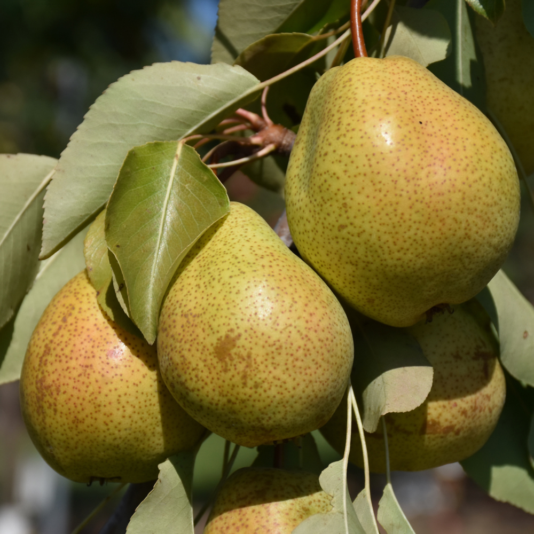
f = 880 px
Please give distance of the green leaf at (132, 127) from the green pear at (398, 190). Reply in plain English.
The green leaf at (132, 127) and the green pear at (398, 190) sit about 9.2cm from each other.
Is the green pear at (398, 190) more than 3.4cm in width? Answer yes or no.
yes
